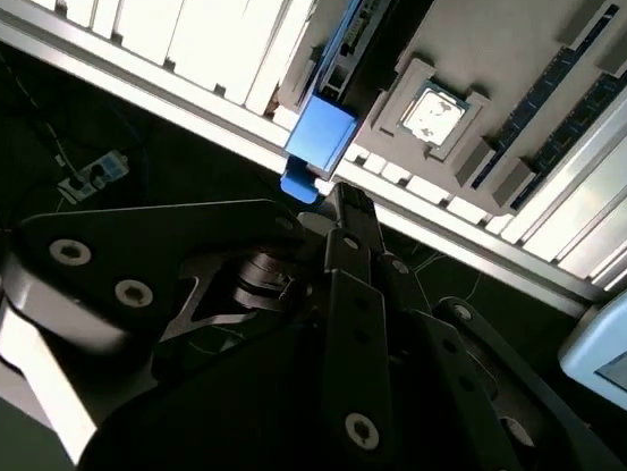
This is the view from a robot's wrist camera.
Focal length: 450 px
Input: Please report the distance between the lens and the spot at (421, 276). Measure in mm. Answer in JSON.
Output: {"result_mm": 1451}
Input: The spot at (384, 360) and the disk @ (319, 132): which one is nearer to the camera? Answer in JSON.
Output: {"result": "spot at (384, 360)"}
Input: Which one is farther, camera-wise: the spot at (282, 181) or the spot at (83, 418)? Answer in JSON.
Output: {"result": "spot at (282, 181)"}
